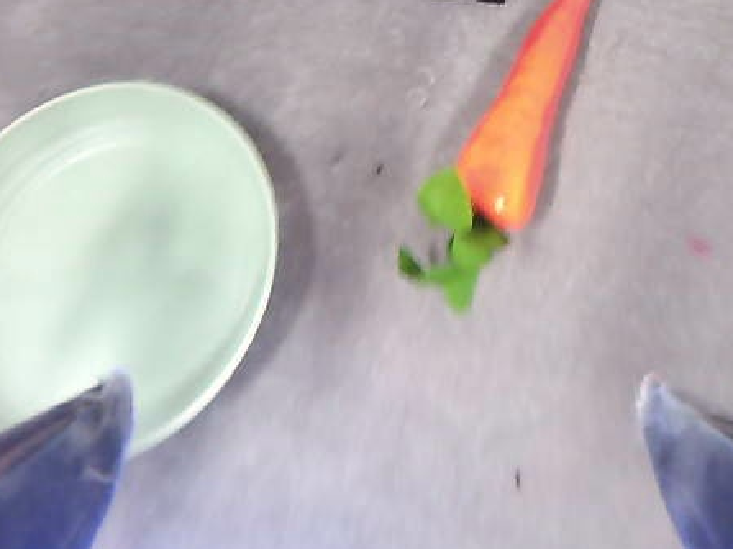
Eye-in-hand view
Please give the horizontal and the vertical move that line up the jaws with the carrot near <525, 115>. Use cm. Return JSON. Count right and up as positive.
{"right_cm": 6.3, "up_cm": 0.7}
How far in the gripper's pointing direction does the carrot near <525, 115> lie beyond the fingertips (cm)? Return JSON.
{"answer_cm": 23.2}
